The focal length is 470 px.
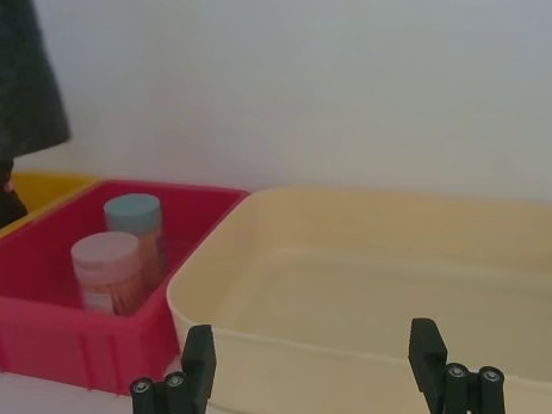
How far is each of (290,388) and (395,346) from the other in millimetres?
139

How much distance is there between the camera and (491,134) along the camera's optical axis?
43.4 centimetres

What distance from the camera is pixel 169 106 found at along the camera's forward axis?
0.525m

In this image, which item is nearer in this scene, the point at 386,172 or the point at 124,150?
the point at 386,172

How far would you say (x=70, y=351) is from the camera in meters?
0.319

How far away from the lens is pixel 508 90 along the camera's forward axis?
1.361 ft

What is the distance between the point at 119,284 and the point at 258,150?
0.229 meters

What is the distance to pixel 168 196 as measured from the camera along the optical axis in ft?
1.724

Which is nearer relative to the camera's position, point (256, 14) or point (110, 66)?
point (256, 14)

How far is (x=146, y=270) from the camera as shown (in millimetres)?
435

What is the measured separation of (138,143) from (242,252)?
0.660 feet

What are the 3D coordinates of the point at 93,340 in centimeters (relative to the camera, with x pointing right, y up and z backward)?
(-12.0, -8.8, -30.8)

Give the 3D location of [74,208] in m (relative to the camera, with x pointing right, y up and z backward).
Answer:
(-0.204, -0.002, -0.481)

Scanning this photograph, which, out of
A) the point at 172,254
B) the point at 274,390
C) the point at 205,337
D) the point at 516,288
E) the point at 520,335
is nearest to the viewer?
the point at 205,337

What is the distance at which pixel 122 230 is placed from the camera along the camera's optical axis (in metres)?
0.418

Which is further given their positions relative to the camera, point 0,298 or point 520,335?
point 520,335

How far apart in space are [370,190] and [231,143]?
159 millimetres

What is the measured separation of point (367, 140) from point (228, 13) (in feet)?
0.607

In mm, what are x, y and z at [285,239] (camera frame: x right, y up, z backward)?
(11, -35, -505)

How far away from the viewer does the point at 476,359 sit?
358mm

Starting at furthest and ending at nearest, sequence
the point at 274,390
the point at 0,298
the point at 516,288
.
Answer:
the point at 516,288 > the point at 0,298 > the point at 274,390

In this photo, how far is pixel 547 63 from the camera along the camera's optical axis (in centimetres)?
39.7
